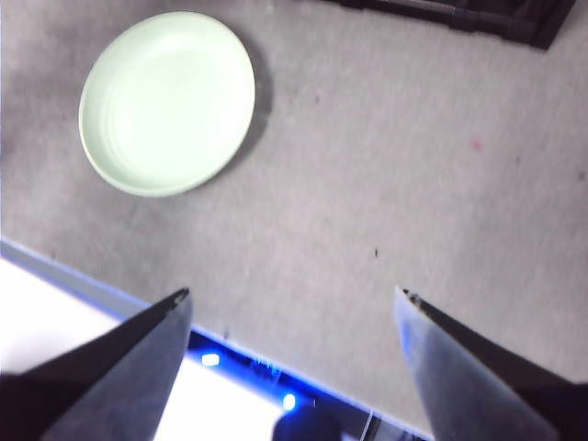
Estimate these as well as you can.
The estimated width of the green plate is 20.2 cm.
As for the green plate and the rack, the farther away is the green plate.
